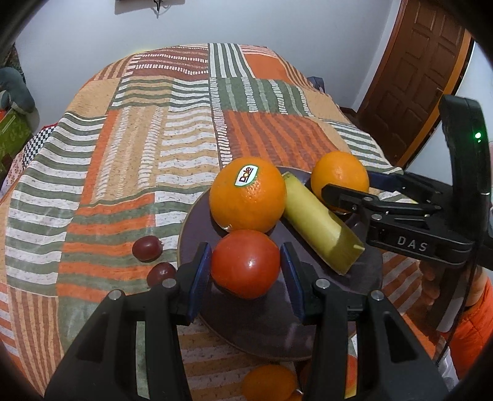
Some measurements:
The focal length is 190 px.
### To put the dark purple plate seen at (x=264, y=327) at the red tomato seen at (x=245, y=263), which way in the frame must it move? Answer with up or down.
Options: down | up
up

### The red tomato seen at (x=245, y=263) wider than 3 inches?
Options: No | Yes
No

